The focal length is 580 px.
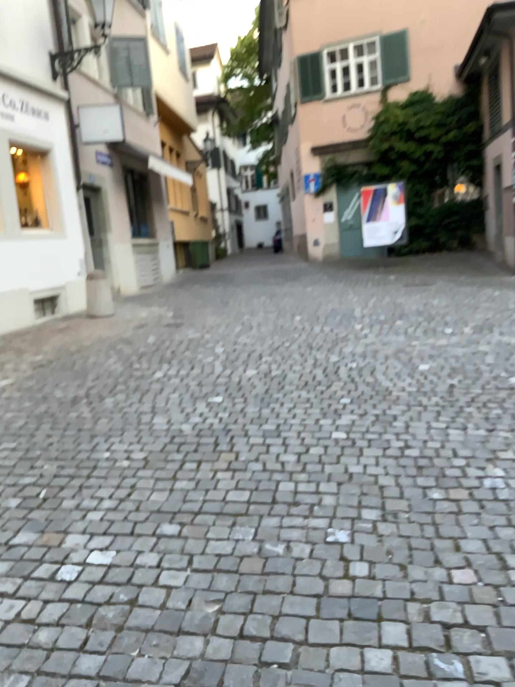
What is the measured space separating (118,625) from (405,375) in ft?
10.1

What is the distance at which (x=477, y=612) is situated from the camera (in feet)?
6.17

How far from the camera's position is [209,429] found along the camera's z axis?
11.6ft

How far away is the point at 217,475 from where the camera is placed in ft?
9.61

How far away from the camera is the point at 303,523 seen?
2.44 meters

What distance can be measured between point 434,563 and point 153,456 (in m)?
1.63

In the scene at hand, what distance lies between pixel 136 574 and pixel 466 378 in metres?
3.01

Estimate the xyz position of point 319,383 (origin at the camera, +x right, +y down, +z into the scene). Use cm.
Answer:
(47, 36, 436)

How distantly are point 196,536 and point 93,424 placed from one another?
1.58m

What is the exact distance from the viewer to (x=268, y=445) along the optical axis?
326cm

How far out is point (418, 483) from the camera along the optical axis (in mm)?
2766

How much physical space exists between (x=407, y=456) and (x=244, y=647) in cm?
157

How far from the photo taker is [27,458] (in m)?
3.24

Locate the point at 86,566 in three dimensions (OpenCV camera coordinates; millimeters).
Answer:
(-654, 883, 2217)

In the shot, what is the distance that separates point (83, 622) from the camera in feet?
6.28

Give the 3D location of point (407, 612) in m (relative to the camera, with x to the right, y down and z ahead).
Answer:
(0.49, 0.90, 1.88)

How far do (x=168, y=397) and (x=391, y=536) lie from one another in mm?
2242

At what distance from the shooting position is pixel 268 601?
1968 mm
